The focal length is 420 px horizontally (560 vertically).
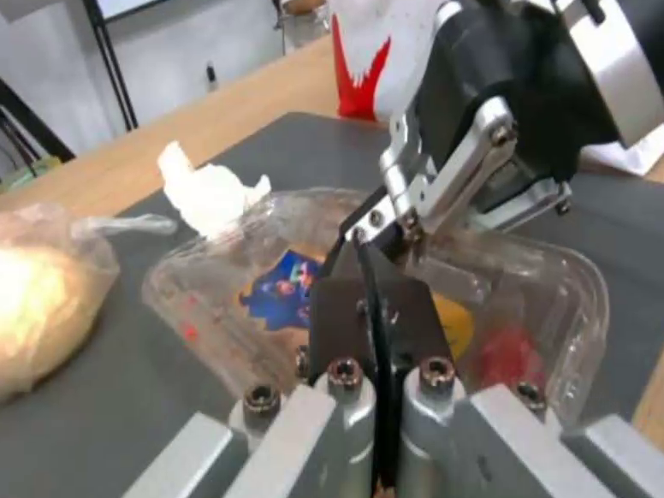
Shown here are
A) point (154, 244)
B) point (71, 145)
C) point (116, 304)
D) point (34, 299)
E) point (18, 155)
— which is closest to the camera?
point (34, 299)

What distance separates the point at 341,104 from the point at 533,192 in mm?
301

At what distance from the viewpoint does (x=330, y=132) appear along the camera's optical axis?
42.5cm

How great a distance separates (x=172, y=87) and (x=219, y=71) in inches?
15.77

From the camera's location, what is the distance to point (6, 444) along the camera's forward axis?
0.20 meters

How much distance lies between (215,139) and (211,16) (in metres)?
3.04

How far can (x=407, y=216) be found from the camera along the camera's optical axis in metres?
0.16

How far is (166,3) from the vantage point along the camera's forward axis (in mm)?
2922

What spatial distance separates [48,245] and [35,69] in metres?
2.85

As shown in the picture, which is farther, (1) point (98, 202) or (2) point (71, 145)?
(2) point (71, 145)

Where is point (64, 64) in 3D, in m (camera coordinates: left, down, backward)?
(1.656, -0.856, -2.556)

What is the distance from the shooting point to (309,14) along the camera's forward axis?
208.4 cm

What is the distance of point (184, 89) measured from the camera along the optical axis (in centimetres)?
312.5

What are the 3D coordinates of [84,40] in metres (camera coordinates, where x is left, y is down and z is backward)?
(1.536, -0.969, -2.567)

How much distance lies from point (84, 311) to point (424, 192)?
0.21m

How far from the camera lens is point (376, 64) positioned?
0.36m

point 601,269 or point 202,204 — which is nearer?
point 601,269

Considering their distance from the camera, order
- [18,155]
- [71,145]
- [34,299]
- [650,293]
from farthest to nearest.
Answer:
[71,145] → [18,155] → [34,299] → [650,293]

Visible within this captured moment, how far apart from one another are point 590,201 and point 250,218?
0.700ft

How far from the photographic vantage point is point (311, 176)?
35.8cm

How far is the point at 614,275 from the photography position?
20.8 cm

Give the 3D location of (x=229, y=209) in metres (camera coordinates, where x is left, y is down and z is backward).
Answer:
(0.071, -0.021, -0.287)

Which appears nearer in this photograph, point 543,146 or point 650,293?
point 543,146
